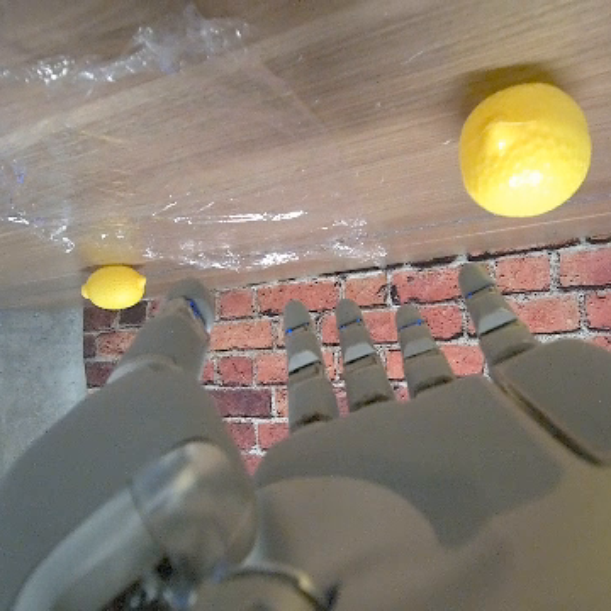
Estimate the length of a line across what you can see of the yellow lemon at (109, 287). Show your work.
Real size ≈ 8.1 cm
Endpoints: (82, 287), (143, 287)
Size in pixels = 143 − 82 = 61 px
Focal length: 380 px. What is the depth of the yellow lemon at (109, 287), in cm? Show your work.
Depth = focal length × real size / size in pixels = 380 × 8.1 / 61 = 50.5 cm
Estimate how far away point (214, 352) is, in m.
0.88
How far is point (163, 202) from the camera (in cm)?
31.2
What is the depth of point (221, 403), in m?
0.87
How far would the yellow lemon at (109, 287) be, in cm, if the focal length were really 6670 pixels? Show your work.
Depth = focal length × real size / size in pixels = 6670 × 8.1 / 61 = 885.7 cm
